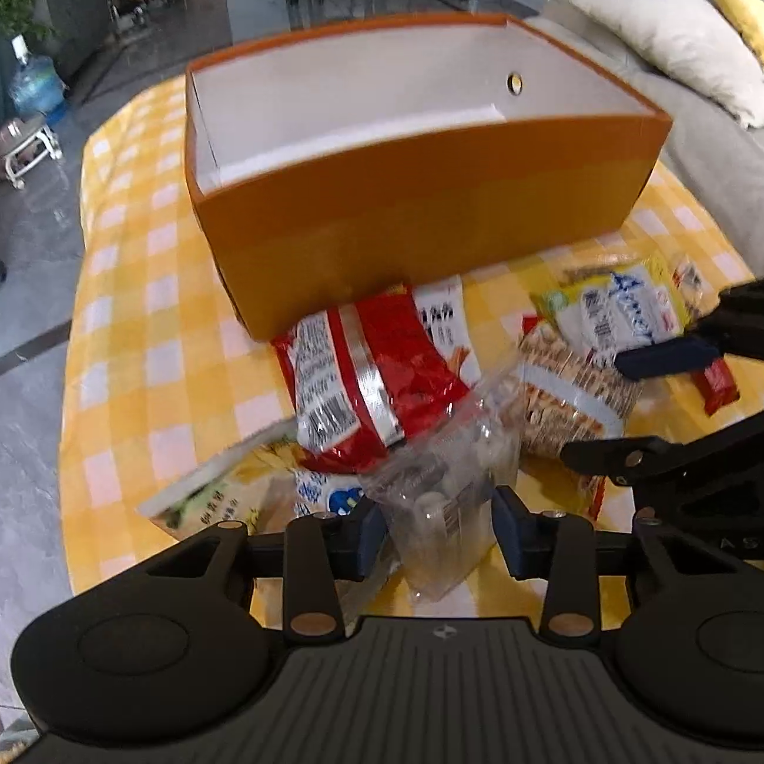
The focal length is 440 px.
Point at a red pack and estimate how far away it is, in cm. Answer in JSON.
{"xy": [368, 380], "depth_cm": 19.0}
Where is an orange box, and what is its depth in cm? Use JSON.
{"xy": [358, 157], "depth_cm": 17.1}
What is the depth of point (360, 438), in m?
0.183
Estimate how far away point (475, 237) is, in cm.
25.9
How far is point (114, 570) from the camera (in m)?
0.182
